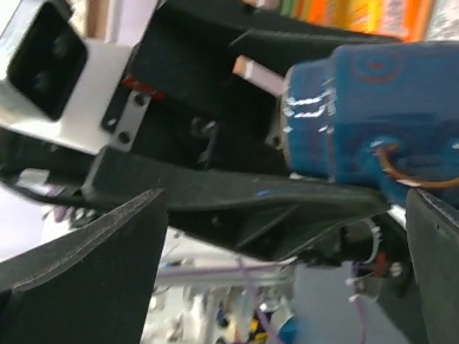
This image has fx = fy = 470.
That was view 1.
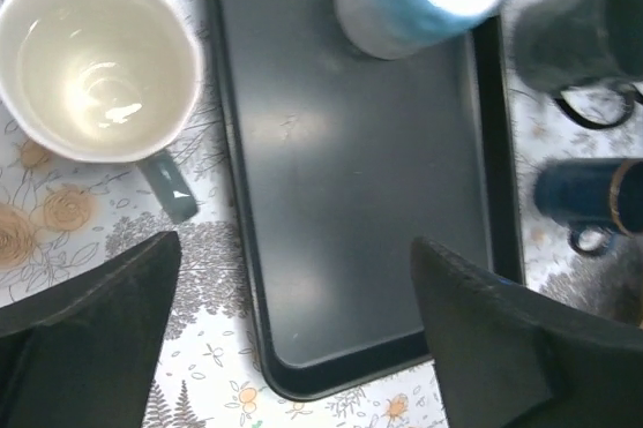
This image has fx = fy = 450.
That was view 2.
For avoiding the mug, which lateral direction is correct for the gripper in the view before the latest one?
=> Left.
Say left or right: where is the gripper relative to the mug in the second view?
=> Right.
